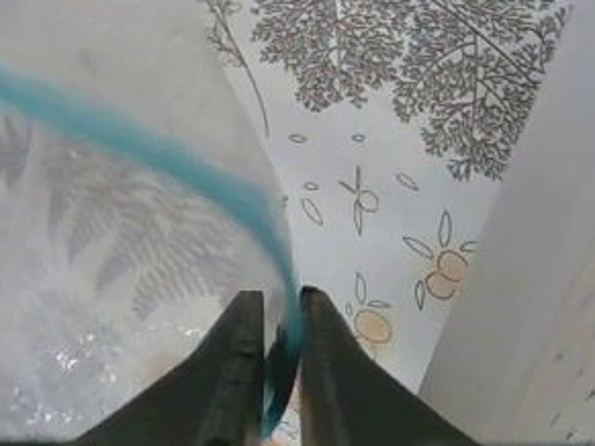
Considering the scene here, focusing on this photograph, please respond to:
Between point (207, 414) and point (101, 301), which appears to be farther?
point (101, 301)

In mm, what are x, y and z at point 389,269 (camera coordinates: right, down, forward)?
(28, 14, 245)

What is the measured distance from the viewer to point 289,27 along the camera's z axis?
0.783 ft

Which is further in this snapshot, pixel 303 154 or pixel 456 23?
pixel 303 154

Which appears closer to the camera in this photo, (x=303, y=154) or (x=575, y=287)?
(x=575, y=287)

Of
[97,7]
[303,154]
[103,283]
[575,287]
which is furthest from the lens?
[103,283]

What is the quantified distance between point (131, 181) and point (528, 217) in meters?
0.211

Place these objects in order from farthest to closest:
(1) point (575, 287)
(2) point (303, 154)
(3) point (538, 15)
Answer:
(2) point (303, 154), (3) point (538, 15), (1) point (575, 287)

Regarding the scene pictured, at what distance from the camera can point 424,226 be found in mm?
234

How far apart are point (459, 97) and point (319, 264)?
7.3 cm

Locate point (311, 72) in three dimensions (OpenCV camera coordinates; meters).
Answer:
(0.004, -0.045, 0.239)

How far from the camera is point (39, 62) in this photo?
299 millimetres

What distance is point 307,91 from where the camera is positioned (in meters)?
0.242

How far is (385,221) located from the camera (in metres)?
0.241

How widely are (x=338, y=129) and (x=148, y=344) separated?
130 millimetres

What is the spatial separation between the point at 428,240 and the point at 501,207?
130mm

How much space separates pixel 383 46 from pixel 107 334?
17.5 centimetres

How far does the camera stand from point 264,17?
242 millimetres

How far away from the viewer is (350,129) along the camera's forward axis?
238 mm

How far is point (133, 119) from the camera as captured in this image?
28.1 cm

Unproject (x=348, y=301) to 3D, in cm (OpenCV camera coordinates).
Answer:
(1.6, 2.5, 25.8)

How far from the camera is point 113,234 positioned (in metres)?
0.310

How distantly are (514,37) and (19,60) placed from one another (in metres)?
0.191
